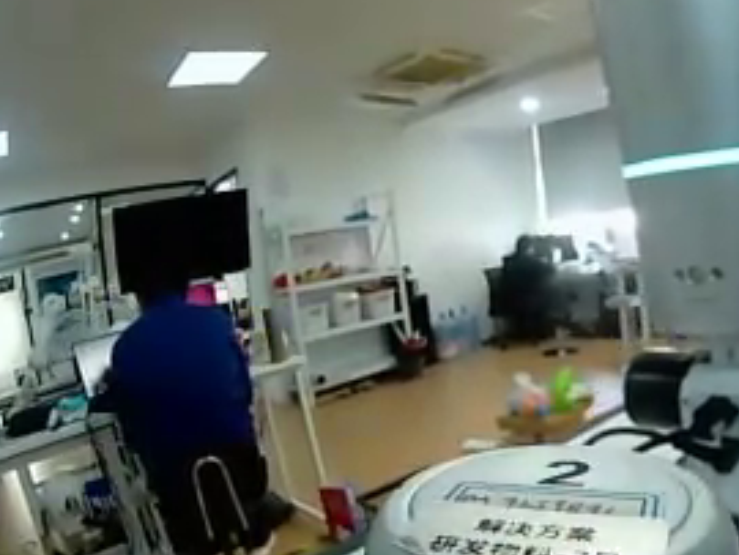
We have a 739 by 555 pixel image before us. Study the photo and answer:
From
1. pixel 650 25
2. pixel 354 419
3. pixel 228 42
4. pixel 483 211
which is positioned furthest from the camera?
pixel 483 211

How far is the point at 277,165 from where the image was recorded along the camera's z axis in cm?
531.9

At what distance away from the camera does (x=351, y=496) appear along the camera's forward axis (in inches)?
80.88

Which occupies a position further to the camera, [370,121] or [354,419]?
[370,121]

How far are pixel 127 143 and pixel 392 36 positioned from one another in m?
2.750

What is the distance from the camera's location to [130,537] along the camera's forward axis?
180.8cm

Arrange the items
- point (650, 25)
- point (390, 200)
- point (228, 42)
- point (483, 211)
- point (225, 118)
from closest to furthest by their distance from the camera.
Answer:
1. point (650, 25)
2. point (228, 42)
3. point (225, 118)
4. point (390, 200)
5. point (483, 211)

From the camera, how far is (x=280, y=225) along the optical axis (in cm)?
491.7

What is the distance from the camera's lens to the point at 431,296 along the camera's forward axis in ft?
19.058

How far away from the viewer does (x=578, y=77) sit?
15.322 ft

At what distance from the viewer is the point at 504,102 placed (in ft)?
17.641

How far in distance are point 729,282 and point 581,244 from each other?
5.794 meters

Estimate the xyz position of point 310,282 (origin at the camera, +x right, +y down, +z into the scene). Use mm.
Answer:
(-512, 38, 5014)

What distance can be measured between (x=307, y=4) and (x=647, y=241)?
339.8cm

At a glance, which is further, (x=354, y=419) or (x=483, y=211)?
(x=483, y=211)

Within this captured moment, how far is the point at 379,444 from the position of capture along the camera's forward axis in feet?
11.079

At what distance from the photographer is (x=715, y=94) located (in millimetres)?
188

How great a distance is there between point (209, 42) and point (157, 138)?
1.949 m

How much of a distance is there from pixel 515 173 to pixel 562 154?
0.590 meters

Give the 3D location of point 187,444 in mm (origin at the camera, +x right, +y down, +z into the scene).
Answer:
(-555, 448, 1594)

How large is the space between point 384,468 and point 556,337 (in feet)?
10.705

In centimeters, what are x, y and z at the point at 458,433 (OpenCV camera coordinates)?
(51.2, 92.2, 332.1)

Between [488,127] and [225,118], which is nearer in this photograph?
[225,118]
